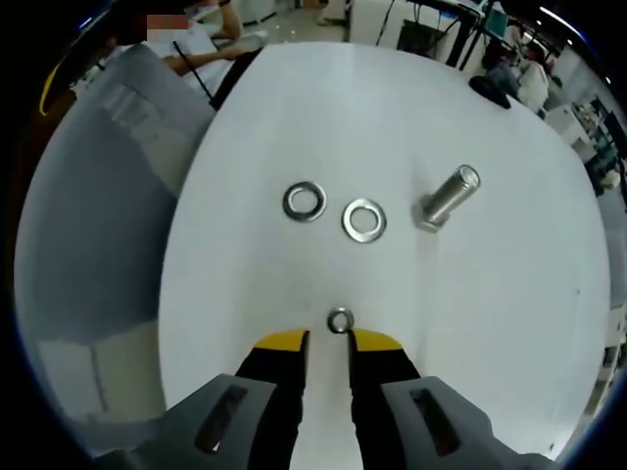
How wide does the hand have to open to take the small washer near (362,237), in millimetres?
approximately 35 millimetres
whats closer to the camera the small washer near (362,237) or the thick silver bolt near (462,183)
the thick silver bolt
